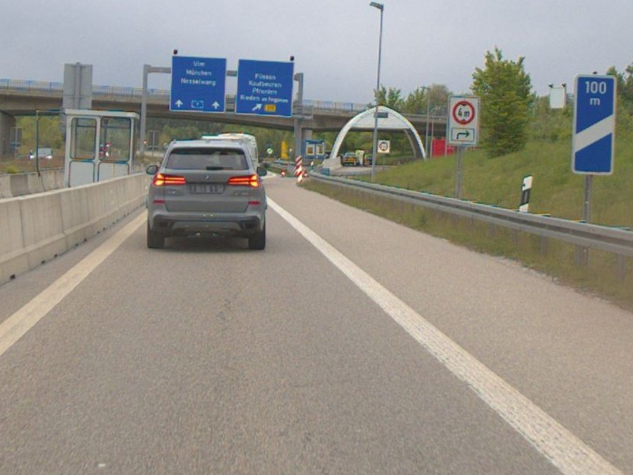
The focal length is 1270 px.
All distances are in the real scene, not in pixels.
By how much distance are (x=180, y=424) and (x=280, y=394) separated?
1.06 meters

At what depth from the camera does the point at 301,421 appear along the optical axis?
293 inches

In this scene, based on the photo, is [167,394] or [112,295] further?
[112,295]

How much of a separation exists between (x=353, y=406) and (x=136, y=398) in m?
1.37

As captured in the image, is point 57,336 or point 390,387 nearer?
point 390,387

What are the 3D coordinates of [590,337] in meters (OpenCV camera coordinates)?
(2.40, 0.83, 11.37)

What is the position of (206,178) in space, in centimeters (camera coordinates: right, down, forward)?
(-172, -88, 1989)

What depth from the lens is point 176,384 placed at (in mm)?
8579

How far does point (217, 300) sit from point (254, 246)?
7.26 meters

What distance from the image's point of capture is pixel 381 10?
76.0 m

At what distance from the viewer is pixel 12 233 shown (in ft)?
50.9

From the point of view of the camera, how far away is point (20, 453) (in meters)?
6.63

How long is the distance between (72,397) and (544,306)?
22.5 feet

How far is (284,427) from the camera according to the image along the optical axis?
729 centimetres

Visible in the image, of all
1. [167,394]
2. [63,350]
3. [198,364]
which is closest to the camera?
[167,394]

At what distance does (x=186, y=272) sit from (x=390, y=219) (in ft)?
49.7

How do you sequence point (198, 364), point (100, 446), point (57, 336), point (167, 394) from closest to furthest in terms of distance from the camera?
point (100, 446)
point (167, 394)
point (198, 364)
point (57, 336)

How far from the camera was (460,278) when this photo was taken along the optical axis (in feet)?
55.1

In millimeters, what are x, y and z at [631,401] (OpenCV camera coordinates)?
(2052, 1012, 8480)

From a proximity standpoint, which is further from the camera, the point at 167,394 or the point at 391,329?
the point at 391,329

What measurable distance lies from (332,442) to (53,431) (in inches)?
61.1

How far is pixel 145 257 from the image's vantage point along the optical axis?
19.2 meters

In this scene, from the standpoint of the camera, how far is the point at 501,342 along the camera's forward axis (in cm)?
1100
